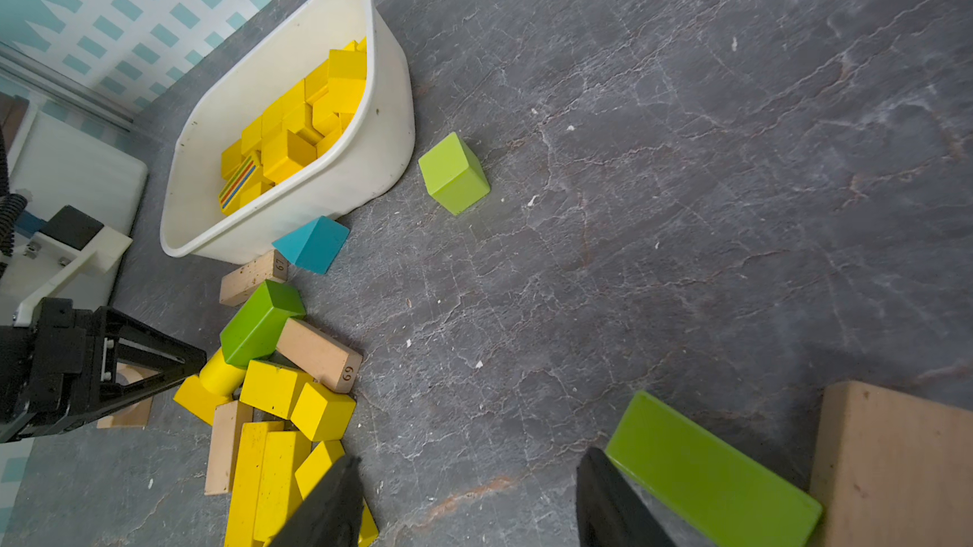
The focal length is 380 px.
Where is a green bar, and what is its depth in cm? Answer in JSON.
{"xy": [711, 498], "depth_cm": 12.8}
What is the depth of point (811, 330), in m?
0.15
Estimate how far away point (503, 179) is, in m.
0.24
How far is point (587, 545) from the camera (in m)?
0.09
